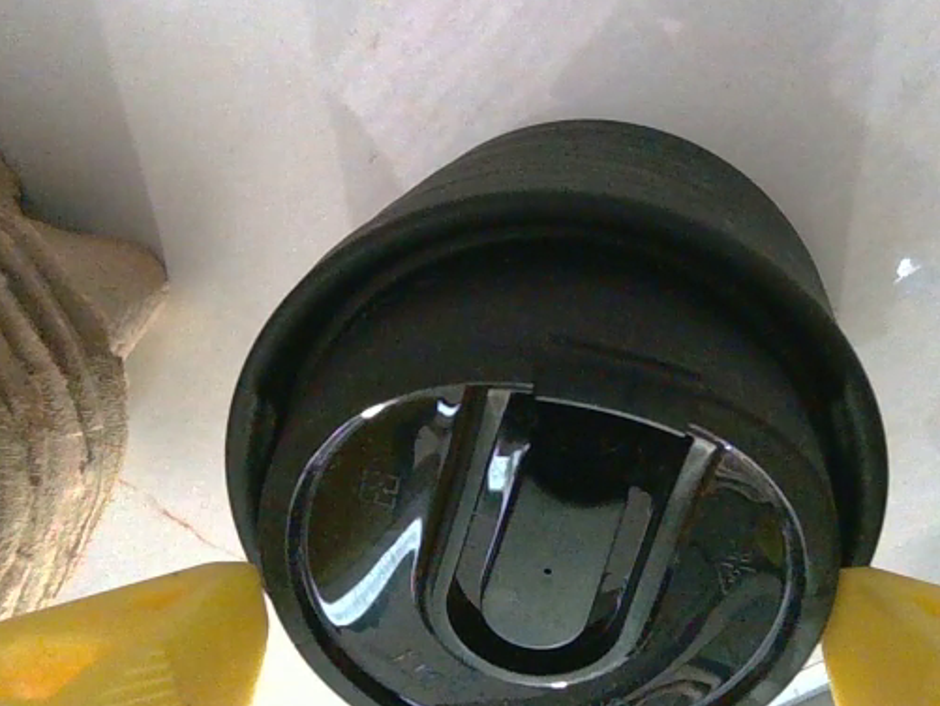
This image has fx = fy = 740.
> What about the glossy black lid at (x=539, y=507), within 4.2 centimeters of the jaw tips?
yes
